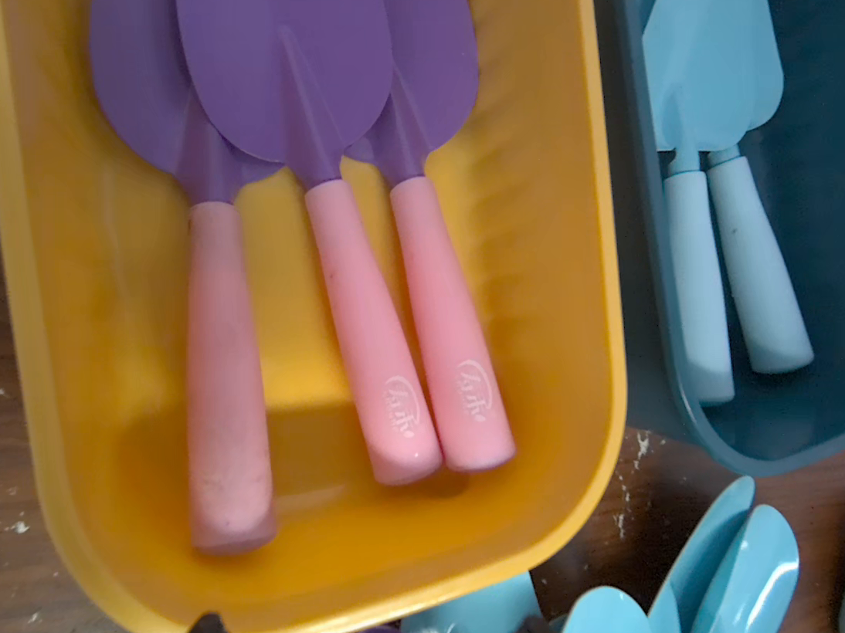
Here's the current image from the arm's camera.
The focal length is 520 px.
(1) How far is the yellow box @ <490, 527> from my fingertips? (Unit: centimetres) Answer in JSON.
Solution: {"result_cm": 7.9}
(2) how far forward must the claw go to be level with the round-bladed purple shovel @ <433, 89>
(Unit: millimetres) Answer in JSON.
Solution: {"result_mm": 145}
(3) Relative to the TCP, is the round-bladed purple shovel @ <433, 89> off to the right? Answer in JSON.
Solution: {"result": true}
